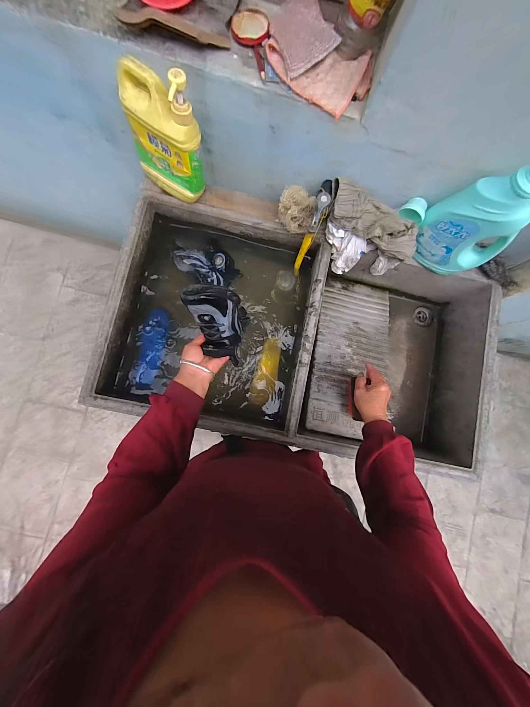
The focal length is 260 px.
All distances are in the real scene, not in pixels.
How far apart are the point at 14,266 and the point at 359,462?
1662 mm

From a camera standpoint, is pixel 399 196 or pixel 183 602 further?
pixel 399 196

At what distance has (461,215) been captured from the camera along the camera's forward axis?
0.517 meters

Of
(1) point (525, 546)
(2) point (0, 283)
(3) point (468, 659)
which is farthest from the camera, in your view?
(1) point (525, 546)

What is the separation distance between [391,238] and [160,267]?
0.614 m

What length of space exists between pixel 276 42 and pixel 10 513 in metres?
1.832

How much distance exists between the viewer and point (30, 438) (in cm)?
117.7

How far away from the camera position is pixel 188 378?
1.498 ft

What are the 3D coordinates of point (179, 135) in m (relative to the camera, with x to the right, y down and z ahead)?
(-0.156, -0.397, 0.466)

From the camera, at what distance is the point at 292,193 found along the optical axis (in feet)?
1.918

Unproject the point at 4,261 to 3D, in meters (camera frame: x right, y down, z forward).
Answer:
(-1.221, -0.431, 1.199)

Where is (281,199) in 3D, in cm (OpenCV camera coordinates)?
(3.8, -35.7, 59.4)

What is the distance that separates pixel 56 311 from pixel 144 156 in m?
1.038

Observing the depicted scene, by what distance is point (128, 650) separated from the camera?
15.2cm

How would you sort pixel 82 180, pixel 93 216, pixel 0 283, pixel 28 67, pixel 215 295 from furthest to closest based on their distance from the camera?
pixel 0 283
pixel 93 216
pixel 82 180
pixel 28 67
pixel 215 295

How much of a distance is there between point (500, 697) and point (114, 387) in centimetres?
73.4

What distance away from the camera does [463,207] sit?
0.509 meters

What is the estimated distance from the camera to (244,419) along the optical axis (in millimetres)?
678

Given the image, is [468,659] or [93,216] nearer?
[468,659]

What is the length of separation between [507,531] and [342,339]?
1.542 meters

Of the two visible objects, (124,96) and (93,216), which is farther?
(93,216)

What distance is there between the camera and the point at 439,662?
0.537 ft

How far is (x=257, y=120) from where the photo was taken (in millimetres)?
493
